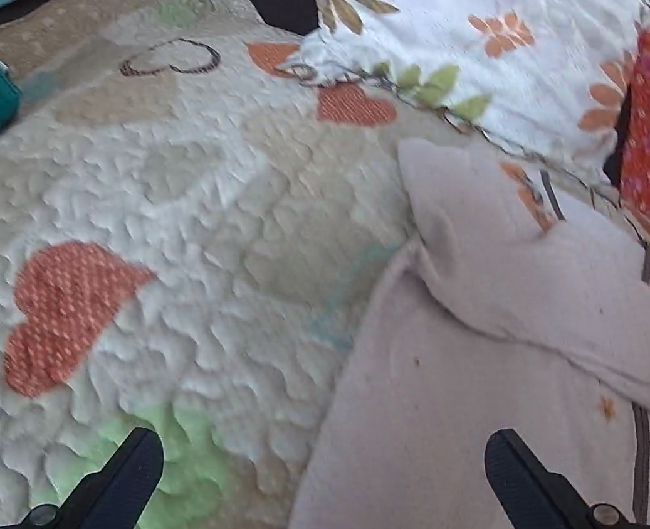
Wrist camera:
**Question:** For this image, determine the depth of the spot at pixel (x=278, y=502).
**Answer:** 131 millimeters

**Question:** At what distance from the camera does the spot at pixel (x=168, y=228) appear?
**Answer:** 212 millimeters

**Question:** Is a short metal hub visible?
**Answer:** no

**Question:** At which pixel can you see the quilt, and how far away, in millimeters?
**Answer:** (x=155, y=226), 213 millimeters

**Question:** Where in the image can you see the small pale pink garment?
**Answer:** (x=462, y=462)

